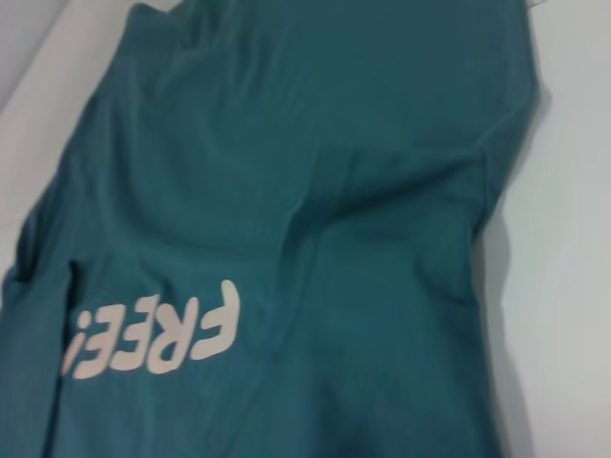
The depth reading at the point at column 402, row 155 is 298 millimetres.
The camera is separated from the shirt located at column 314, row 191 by 288 millimetres.
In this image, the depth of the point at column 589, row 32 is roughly 300 millimetres.
